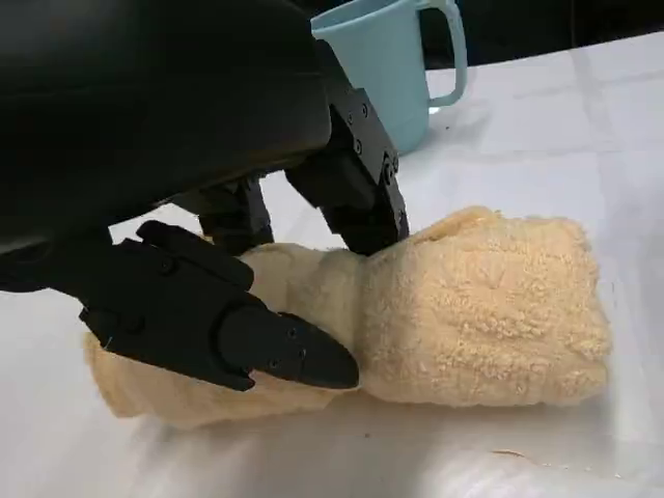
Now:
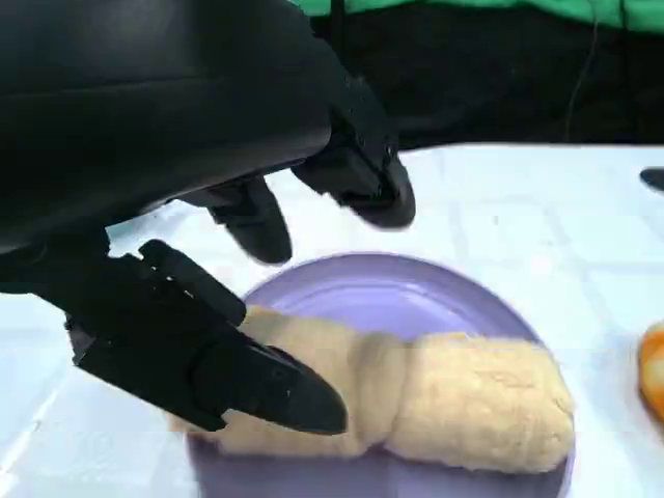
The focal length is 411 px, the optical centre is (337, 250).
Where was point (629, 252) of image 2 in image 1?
out of view
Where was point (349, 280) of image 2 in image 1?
out of view
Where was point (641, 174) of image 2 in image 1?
out of view
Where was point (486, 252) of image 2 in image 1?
out of view
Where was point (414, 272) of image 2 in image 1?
out of view
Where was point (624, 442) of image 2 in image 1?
out of view
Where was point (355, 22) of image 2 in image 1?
out of view
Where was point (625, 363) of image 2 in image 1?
out of view
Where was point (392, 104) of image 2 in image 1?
out of view
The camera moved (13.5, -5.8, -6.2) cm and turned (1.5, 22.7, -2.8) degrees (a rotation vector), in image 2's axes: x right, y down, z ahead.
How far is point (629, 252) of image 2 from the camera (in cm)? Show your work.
Match in image 1: out of view, so can't triangulate
Depth by eye ~ 32.2 cm
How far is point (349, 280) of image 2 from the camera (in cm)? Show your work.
Match in image 1: out of view, so can't triangulate
Depth by eye ~ 29.2 cm
